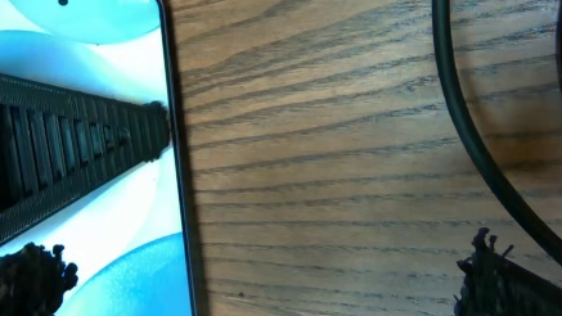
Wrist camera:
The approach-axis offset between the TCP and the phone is 0.090 metres.
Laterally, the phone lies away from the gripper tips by 0.076 metres left.
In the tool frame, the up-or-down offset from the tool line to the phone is 0.032 metres up.
